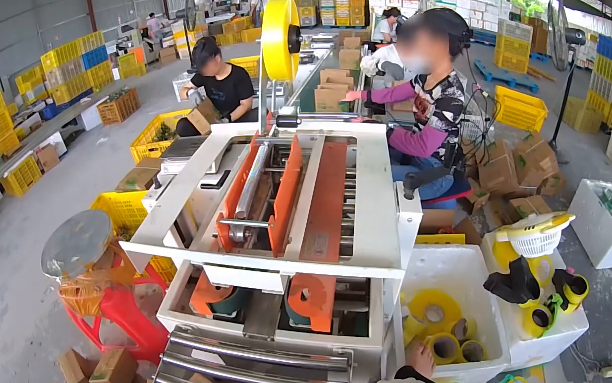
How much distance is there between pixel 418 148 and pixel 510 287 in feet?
2.148

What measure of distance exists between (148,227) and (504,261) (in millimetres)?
1156

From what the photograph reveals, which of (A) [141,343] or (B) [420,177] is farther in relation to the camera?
(A) [141,343]

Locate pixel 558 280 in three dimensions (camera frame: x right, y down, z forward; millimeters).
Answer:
(948, 311, 801)

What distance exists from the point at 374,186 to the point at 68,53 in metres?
6.738

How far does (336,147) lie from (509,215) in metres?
1.310

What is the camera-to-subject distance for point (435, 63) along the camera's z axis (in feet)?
3.759

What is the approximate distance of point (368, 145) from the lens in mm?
795

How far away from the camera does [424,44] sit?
111.7 centimetres

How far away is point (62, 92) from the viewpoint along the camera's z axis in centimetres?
436.9

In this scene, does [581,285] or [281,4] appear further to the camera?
[581,285]

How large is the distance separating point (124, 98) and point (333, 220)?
4.451 m

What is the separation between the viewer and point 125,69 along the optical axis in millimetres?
7178

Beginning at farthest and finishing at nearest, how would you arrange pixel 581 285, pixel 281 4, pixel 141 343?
pixel 141 343 > pixel 581 285 > pixel 281 4

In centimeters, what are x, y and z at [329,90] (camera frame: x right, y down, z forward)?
(14.4, -61.9, 179.4)

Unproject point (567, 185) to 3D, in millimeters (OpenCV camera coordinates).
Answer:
(2265, -109, 1901)

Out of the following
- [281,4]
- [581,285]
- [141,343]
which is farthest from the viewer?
[141,343]

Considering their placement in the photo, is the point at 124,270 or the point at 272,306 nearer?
the point at 272,306

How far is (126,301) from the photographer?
0.891m

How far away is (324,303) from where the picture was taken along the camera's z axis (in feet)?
1.843

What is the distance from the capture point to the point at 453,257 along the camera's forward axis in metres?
1.063

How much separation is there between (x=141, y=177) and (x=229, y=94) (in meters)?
0.899

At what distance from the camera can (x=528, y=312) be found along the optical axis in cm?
74.4
